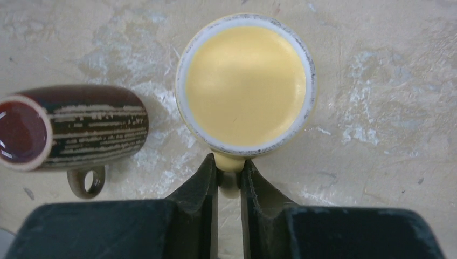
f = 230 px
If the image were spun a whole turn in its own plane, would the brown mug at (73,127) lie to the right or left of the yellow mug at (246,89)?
left
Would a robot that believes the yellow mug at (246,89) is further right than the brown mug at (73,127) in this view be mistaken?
no
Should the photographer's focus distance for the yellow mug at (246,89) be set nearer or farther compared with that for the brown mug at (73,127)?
nearer
